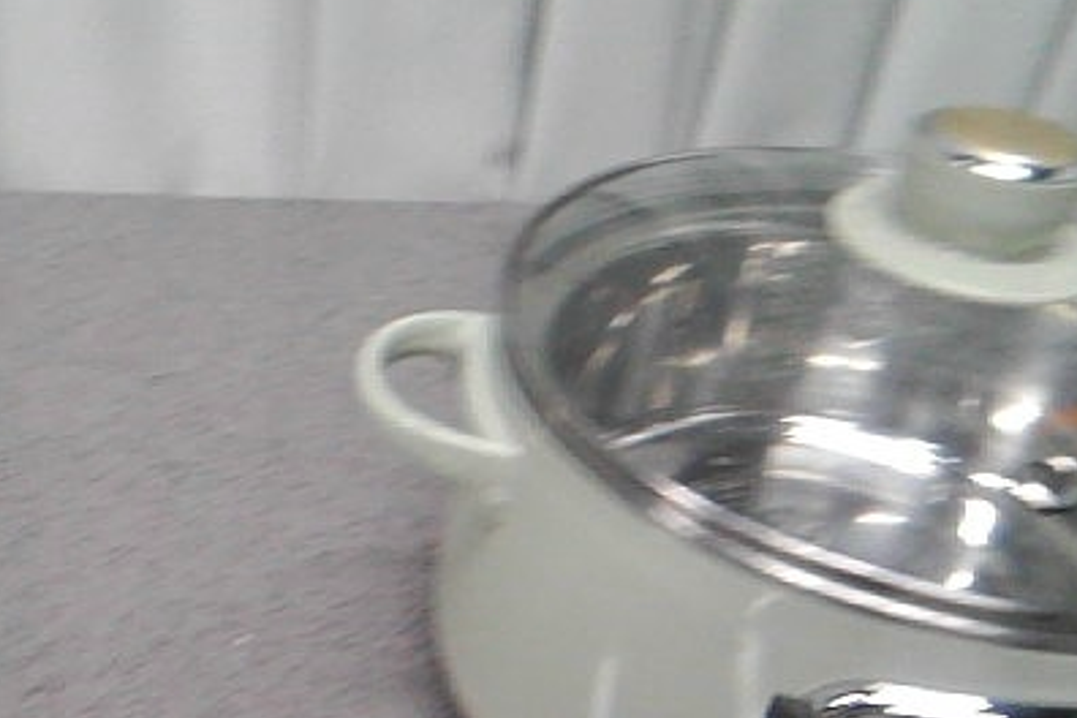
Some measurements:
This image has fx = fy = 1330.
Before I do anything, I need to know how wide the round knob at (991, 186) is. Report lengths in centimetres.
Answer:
I'd put it at 4.2 centimetres.
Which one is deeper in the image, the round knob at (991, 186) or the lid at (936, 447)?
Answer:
The farther one is the lid.
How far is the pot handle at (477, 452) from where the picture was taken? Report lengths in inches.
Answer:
13.4 inches.
